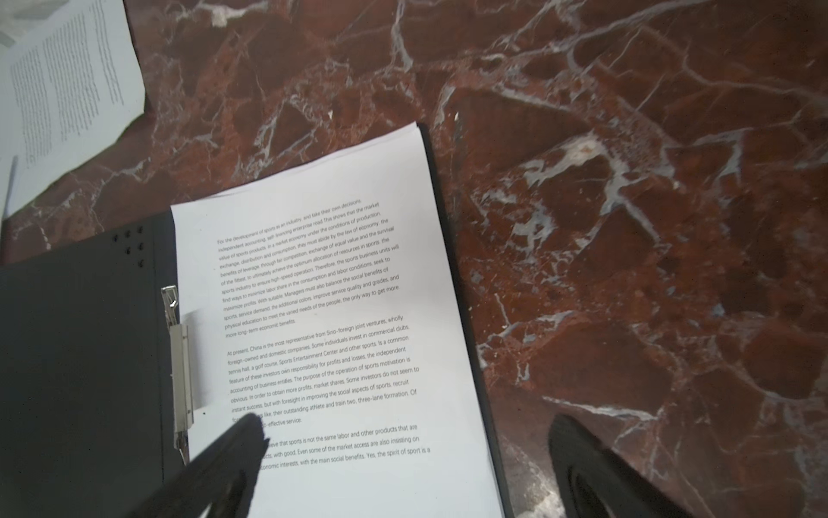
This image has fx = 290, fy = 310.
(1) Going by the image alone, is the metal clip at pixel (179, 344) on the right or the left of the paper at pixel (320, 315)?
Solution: left
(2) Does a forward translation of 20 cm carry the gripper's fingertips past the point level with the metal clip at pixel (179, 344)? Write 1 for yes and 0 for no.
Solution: 1
